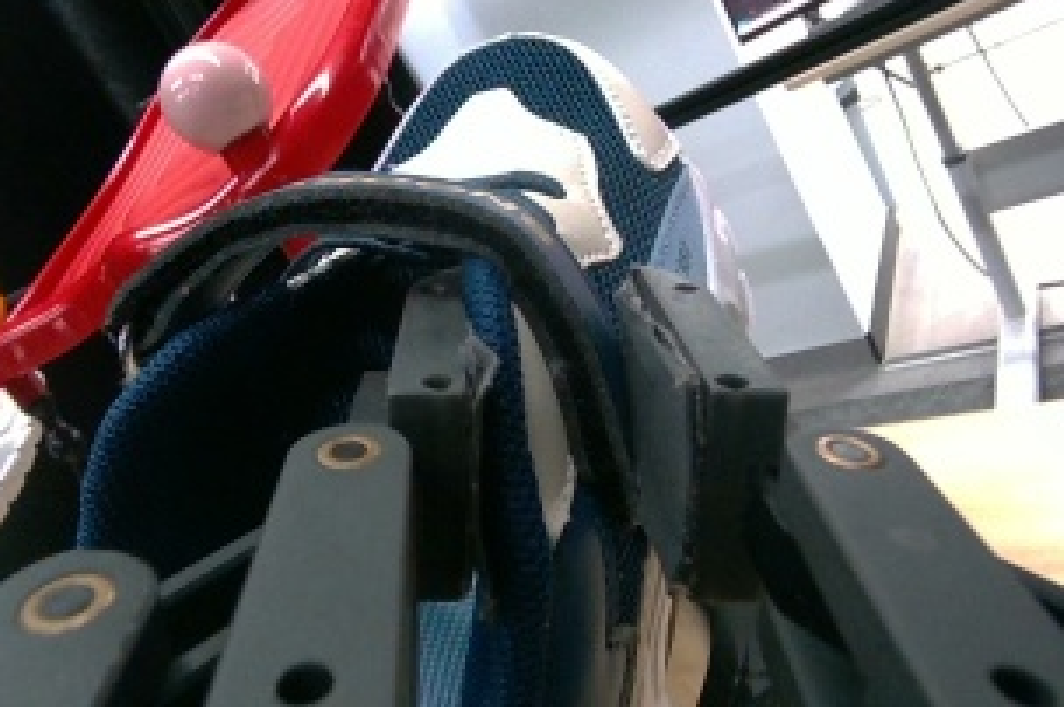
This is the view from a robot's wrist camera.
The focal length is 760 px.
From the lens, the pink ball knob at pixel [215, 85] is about 20.7 cm away.
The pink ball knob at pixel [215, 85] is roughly 2.9 cm across.
